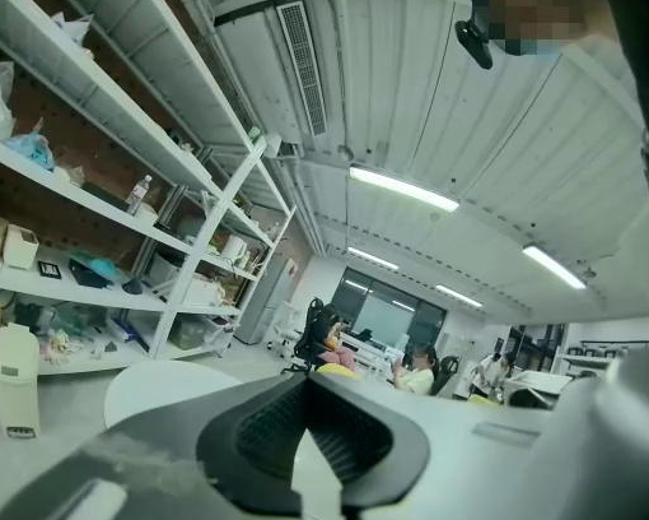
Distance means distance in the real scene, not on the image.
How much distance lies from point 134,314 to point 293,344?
93.76 inches

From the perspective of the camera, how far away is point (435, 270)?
370.6cm

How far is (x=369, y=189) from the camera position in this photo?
2.719 metres

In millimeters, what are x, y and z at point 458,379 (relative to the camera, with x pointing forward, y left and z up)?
(4046, -3604, -2990)

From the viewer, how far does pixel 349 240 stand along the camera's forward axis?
14.911ft

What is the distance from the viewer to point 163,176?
111.2 cm

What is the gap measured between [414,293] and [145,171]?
5.897m

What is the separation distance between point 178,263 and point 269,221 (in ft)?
5.778

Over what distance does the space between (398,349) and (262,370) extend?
370.4cm

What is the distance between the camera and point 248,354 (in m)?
2.195

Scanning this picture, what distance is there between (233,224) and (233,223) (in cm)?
3.7

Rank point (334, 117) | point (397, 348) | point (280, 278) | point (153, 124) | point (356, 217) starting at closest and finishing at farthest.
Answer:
point (153, 124) < point (334, 117) < point (280, 278) < point (356, 217) < point (397, 348)

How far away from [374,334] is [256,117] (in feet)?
17.274

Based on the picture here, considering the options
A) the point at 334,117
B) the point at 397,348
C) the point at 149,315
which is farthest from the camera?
the point at 397,348

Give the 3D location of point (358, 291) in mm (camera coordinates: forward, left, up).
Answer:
(5298, -944, -858)

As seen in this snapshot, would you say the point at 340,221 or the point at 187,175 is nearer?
the point at 187,175

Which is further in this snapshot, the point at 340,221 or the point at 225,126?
the point at 340,221

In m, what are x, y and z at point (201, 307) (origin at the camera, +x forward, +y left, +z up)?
(1.274, 0.945, -0.365)

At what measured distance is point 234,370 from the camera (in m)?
1.656

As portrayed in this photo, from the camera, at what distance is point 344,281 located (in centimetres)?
538.4

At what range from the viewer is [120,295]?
2.199 feet

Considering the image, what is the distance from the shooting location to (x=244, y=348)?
2.315 meters

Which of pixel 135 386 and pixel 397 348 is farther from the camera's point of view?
pixel 397 348
